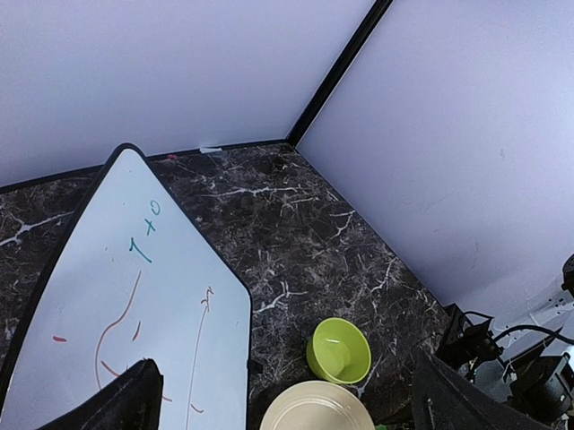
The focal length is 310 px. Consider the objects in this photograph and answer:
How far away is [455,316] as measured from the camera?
72.8 cm

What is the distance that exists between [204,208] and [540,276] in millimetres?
846

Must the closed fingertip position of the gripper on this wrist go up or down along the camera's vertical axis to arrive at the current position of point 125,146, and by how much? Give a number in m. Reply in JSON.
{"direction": "up", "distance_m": 0.120}

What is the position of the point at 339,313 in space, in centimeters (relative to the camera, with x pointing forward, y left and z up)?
(55.9, -11.5, -18.4)

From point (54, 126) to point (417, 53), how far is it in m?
0.84

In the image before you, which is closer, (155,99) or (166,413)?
(166,413)

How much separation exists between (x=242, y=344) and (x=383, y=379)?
297 millimetres

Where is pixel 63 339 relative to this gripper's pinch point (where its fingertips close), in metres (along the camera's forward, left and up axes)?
(0.055, 0.136, -0.023)

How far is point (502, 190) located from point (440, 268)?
28.5 cm

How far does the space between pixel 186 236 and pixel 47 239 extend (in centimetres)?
24.9

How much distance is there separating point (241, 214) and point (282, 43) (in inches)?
15.77

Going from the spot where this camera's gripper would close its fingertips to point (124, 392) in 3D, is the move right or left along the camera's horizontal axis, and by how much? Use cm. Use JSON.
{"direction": "left", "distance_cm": 4.6}

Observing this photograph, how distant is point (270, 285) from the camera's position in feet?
1.74

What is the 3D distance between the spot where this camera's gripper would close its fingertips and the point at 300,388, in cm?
34.6

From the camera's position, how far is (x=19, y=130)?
1.145 ft

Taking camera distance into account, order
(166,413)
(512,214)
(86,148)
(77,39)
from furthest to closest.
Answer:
(512,214), (86,148), (77,39), (166,413)

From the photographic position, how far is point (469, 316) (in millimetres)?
750

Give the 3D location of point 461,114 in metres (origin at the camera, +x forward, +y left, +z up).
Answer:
(0.658, -0.463, 0.259)

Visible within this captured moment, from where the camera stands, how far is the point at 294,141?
982 mm

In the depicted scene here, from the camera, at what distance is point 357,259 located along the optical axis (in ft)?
2.30

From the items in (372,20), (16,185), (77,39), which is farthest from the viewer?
(372,20)

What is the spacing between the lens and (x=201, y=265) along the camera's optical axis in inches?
13.45

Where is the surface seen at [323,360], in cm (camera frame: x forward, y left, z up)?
(45.8, -7.2, -23.3)

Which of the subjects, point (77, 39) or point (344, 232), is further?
point (344, 232)

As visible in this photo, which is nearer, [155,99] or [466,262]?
[155,99]

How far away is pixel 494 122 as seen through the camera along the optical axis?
0.61 m

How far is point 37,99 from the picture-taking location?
0.34 meters
